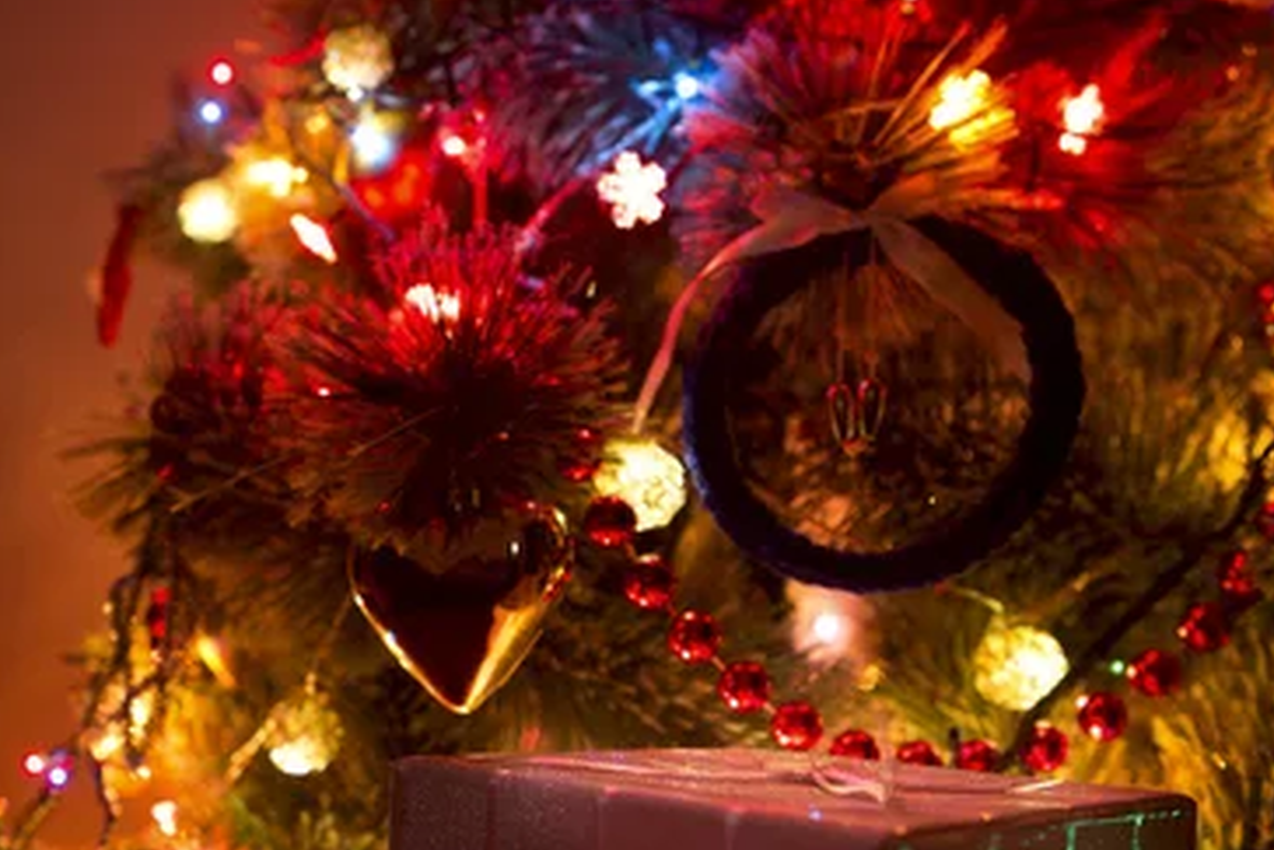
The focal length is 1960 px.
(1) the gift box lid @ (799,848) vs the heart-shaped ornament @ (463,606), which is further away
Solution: The heart-shaped ornament
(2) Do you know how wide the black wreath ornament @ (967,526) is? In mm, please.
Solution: About 127 mm
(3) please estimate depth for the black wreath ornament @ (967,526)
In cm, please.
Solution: About 61.5 cm
